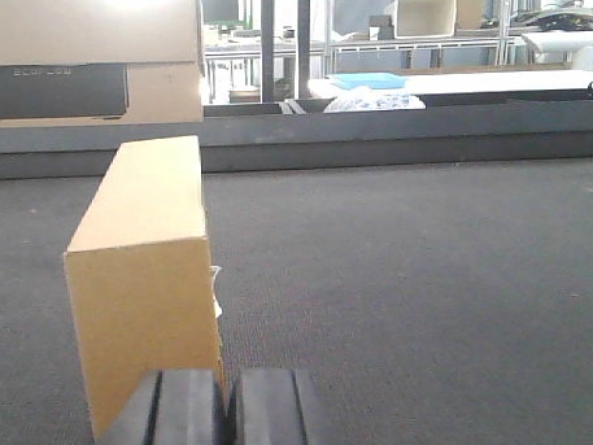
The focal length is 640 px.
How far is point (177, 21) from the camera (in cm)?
93.6
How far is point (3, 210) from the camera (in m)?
0.82
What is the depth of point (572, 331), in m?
0.47
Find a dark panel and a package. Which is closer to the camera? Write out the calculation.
Dark panel: pixel (43, 92), depth ~ 95.9 cm
Package: pixel (143, 269), depth ~ 24.3 cm
Compare the depths: 24.3 < 95.9
Answer: package
